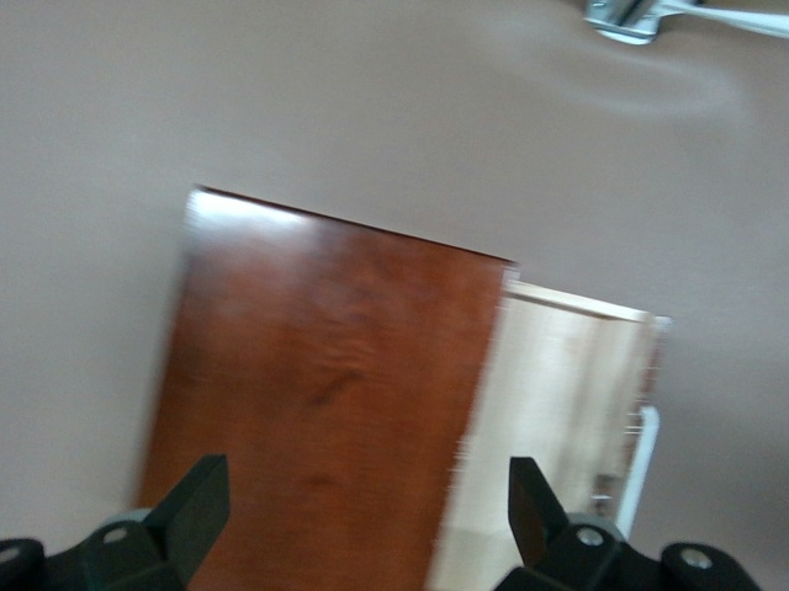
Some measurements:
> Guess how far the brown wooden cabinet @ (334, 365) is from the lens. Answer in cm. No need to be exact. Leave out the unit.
38
